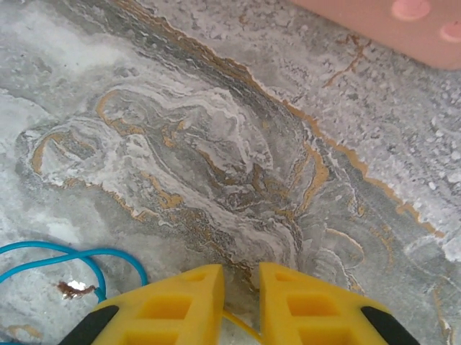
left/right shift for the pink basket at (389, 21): 43 mm right.
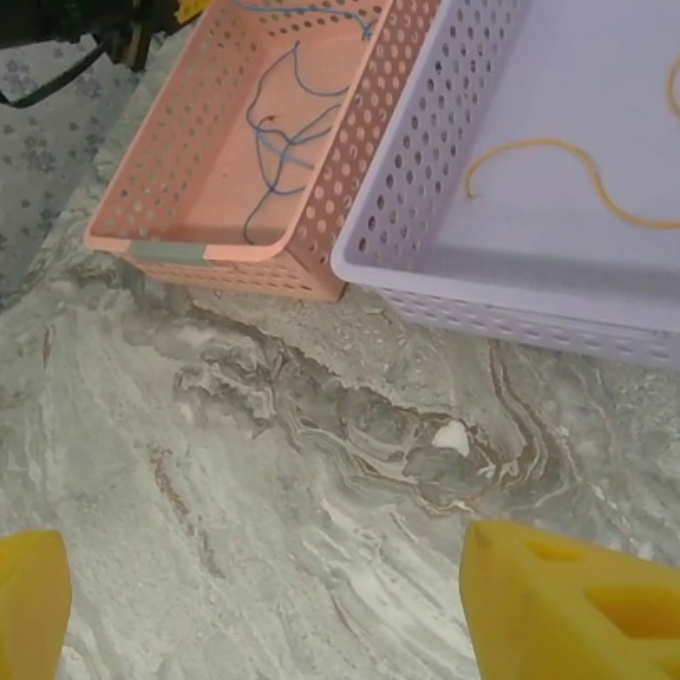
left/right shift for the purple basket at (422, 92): 101 mm right.
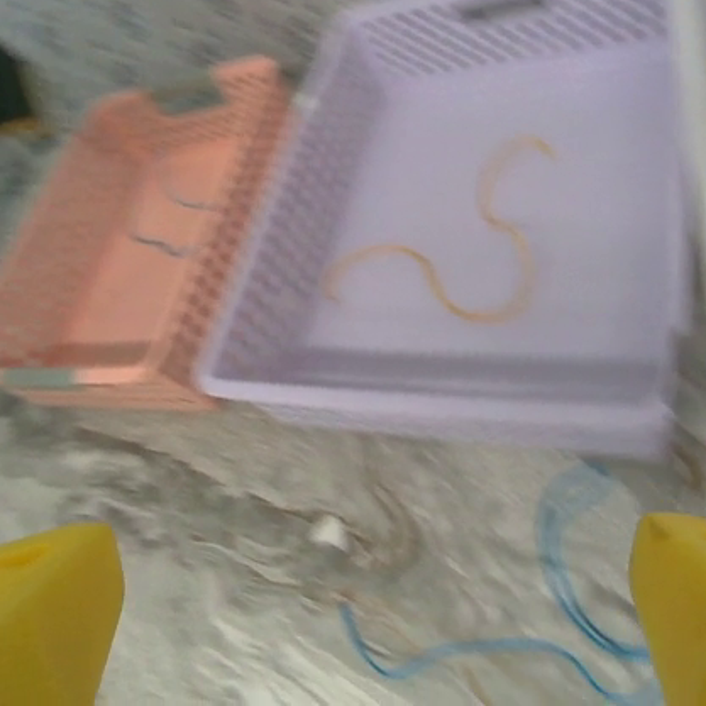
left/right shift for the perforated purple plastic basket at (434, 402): 31 mm right.
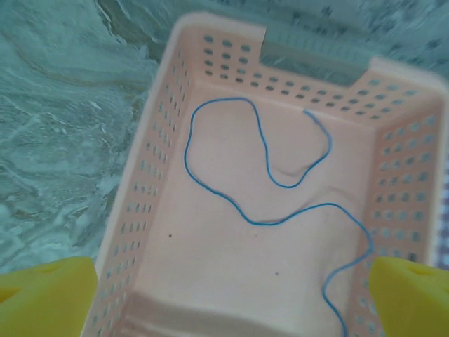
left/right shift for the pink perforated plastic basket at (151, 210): 69 mm left.
